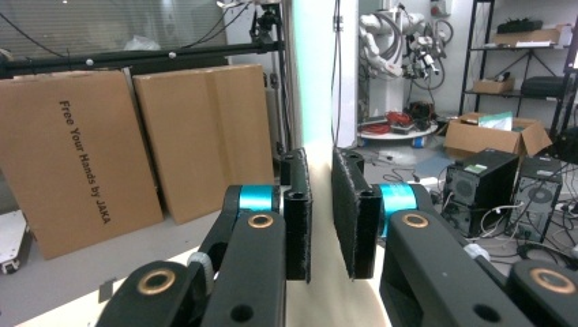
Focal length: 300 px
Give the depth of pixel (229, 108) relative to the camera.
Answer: approximately 1.89m
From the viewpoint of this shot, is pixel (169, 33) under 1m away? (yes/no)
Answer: no
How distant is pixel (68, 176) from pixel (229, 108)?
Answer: approximately 0.95m
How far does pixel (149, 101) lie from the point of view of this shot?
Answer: approximately 1.60m
